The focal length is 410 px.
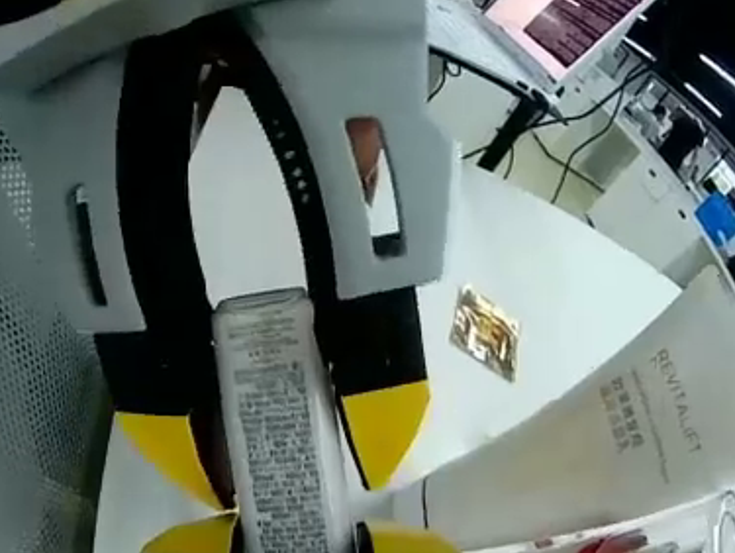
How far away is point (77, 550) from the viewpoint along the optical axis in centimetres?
14.5

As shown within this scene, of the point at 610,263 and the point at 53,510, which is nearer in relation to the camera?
the point at 53,510

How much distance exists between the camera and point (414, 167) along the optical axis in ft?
0.24

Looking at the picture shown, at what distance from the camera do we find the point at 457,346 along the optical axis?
297mm

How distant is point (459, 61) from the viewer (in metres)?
0.44

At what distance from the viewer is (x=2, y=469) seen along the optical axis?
5.23 inches

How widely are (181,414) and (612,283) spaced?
23.24 inches

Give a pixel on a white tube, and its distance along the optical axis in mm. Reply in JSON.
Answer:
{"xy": [626, 436], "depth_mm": 101}

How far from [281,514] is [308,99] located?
9.4 cm

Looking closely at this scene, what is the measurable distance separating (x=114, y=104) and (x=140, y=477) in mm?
165

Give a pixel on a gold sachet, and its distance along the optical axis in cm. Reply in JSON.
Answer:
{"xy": [483, 332], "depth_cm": 31.9}

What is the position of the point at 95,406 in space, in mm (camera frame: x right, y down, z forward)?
(-163, 75, 201)

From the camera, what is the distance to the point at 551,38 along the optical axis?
0.48 meters

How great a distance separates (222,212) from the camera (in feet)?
0.92

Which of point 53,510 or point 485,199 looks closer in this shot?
point 53,510

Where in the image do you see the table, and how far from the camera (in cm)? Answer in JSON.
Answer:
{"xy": [587, 277], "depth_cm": 48.4}

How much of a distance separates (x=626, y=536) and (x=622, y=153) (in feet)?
12.47

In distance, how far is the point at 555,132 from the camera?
3.14m

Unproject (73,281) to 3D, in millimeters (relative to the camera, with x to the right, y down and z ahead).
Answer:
(-63, -1, 74)

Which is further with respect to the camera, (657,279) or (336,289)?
(657,279)
